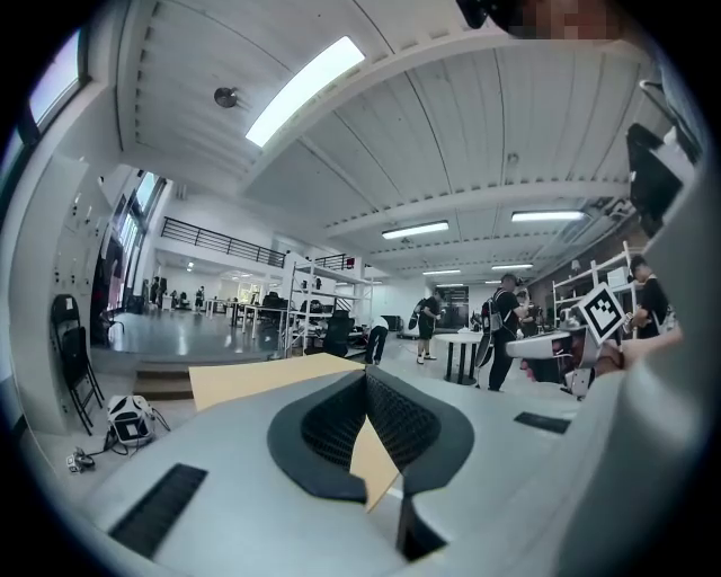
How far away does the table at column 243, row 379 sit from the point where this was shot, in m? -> 0.686 m.
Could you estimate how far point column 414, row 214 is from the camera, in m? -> 2.490 m.
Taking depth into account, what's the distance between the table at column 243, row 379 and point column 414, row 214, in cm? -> 279.3 cm.
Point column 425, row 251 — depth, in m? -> 4.222 m.
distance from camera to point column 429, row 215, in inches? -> 108.5 in.
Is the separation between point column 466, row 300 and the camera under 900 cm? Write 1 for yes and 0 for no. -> 1
